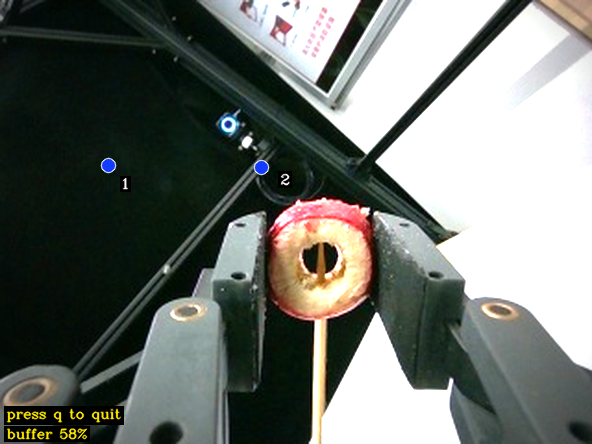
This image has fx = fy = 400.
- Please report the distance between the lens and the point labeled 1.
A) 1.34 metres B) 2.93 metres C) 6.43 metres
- A) 1.34 metres
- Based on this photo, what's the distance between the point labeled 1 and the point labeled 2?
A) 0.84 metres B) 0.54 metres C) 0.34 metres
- B) 0.54 metres
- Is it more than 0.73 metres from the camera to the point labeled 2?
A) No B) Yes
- B) Yes
